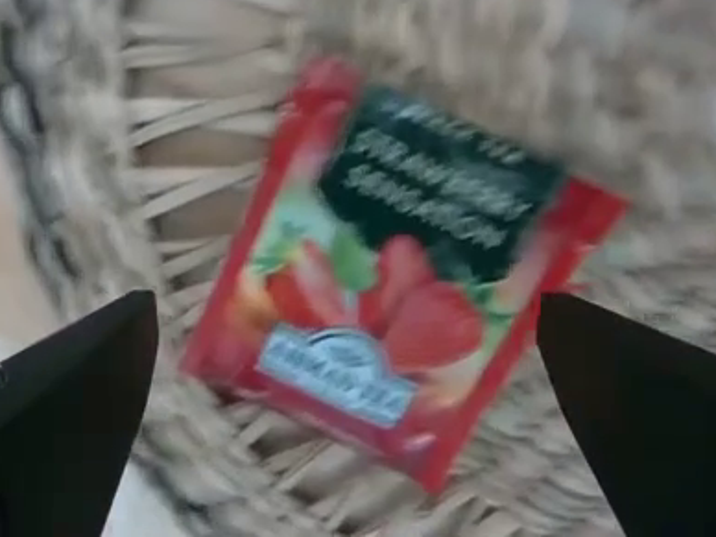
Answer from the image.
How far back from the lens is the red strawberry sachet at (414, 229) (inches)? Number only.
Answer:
5
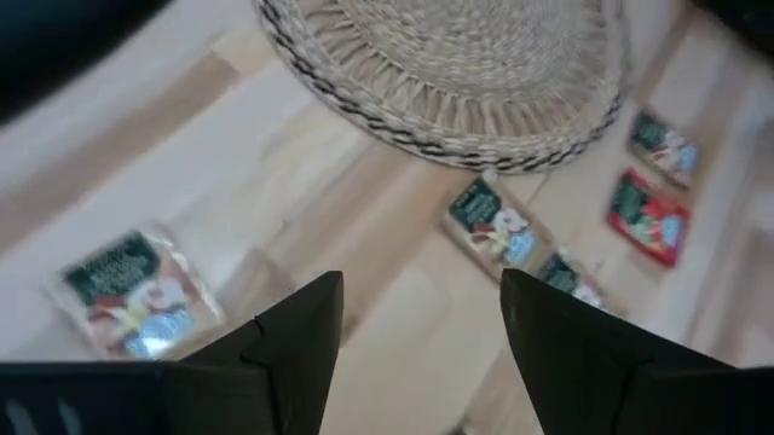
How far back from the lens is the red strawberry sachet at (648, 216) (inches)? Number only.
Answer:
13
